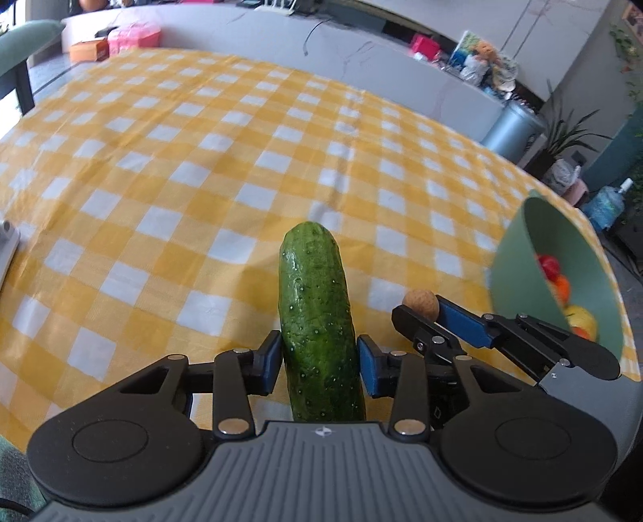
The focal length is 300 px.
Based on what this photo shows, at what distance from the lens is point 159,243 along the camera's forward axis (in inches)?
7.73

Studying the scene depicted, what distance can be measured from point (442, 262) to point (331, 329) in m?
0.18

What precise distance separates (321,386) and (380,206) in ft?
0.67

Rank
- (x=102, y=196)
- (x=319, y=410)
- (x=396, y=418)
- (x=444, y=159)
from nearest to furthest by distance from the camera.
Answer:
(x=396, y=418), (x=319, y=410), (x=102, y=196), (x=444, y=159)

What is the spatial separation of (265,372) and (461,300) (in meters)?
0.21

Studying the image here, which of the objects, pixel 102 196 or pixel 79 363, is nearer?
pixel 79 363

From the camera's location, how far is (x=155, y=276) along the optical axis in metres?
0.18

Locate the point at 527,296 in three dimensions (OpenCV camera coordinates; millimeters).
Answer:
(162, 23, 198)

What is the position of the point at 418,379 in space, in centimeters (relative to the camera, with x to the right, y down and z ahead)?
(2.9, 3.3, 8.2)

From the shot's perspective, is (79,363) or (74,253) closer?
(79,363)

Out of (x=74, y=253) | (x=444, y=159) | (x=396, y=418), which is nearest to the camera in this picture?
(x=396, y=418)

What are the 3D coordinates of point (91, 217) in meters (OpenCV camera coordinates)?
(-0.187, -0.041, 0.187)

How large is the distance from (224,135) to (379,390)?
0.28 m

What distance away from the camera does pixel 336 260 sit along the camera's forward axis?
0.16 m

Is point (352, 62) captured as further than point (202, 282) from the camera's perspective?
Yes

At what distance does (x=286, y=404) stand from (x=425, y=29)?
197.3 centimetres

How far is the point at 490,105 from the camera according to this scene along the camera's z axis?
4.391 ft

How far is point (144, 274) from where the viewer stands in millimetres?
181

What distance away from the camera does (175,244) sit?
0.655 ft

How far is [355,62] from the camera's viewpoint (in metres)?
1.31

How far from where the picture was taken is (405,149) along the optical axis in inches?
14.48

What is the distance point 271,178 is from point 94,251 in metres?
0.17

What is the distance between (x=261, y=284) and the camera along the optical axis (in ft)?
0.67
